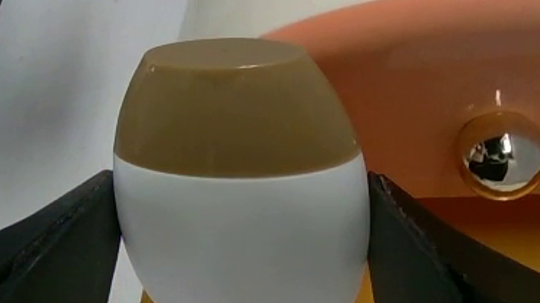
| required lateral move for the gold knob | Right |
| fingertips → the tan cap | 0.04 meters |
